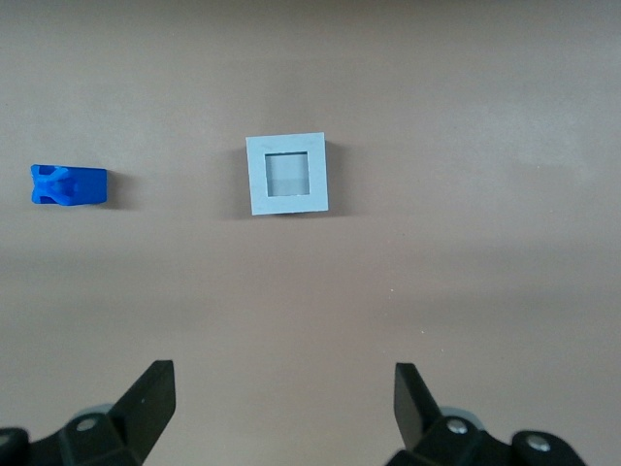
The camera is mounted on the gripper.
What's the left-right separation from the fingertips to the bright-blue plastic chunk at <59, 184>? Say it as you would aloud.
left by eleven inches
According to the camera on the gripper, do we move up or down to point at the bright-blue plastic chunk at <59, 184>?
up
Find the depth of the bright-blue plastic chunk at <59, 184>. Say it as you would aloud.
seventeen inches
